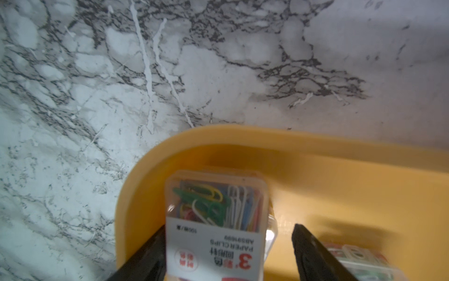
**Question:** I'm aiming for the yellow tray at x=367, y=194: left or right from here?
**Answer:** Right.

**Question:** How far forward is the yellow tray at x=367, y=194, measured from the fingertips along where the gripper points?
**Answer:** 1.7cm.

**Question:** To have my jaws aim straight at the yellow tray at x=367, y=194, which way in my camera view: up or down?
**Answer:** Up.

